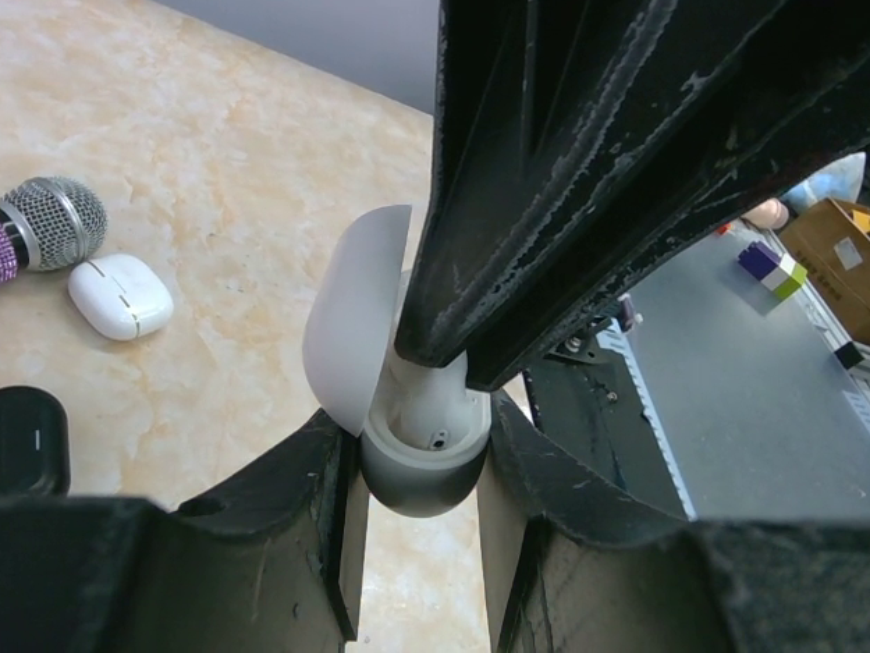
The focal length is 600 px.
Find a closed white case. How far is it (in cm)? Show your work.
Pixel: (121, 295)
Edges: (82, 315), (158, 277)
Size in the image = √((158 - 82)² + (315 - 277)²) = 85 px
True size ≈ 4.4 cm
Distance from the camera = focal length · true size / size in the image = 600 · 4.4 / 85 = 31.1 cm
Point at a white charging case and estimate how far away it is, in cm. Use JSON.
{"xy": [428, 475], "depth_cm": 10.2}
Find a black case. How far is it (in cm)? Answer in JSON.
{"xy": [16, 440], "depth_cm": 25.6}
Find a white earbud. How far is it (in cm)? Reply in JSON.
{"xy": [435, 393], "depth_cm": 10.5}
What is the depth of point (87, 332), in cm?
32.8
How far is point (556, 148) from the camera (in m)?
0.079
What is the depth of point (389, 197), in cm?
55.3
